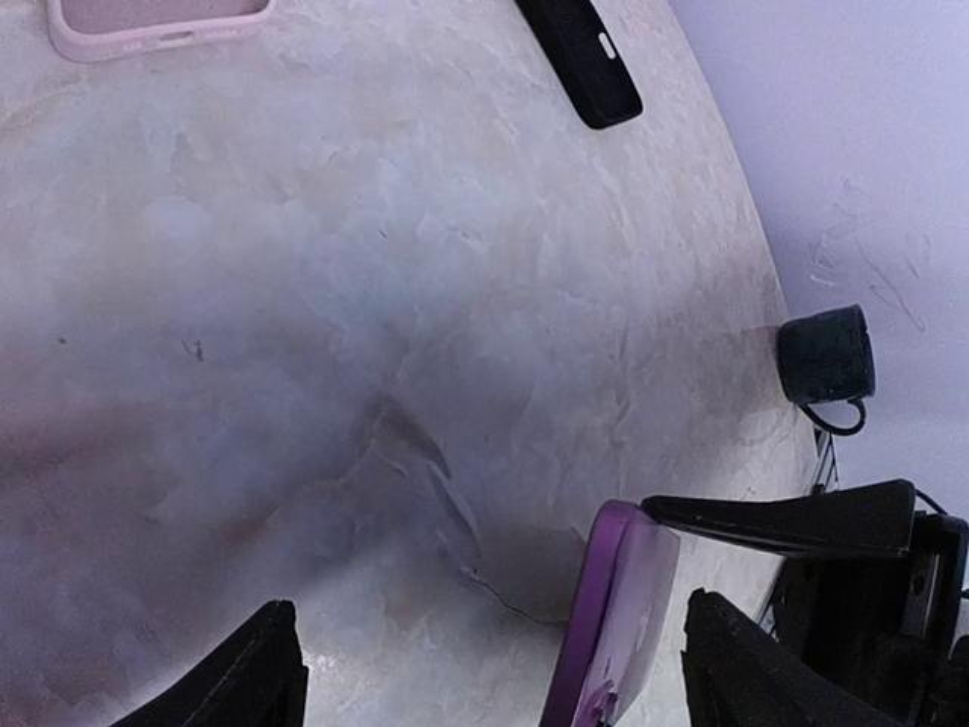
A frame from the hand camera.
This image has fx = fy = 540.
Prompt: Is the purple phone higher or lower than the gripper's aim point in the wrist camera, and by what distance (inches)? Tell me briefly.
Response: 0.9 inches down.

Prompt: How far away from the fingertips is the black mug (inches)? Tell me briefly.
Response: Estimated at 17.6 inches.

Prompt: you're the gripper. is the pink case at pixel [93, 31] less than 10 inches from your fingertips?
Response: Yes.

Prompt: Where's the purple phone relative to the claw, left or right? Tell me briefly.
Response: I'd say right.

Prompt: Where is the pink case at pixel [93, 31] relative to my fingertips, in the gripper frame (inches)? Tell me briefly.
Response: Move 4.6 inches left, 5.1 inches up and 3.0 inches forward.

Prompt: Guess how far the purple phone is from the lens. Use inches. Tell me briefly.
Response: The purple phone sits about 4.3 inches away.

